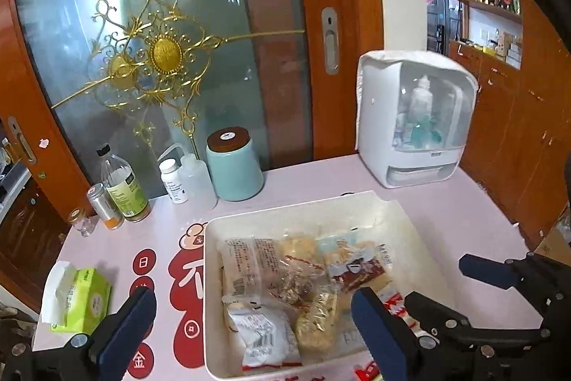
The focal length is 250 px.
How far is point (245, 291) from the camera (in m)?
0.336
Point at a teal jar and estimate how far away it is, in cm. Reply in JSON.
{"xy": [235, 172], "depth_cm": 48.8}
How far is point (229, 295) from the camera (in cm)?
33.3
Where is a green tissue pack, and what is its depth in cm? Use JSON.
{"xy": [88, 297], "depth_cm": 34.4}
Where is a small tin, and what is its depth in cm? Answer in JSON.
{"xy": [101, 201], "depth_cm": 49.2}
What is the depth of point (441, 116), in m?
0.378
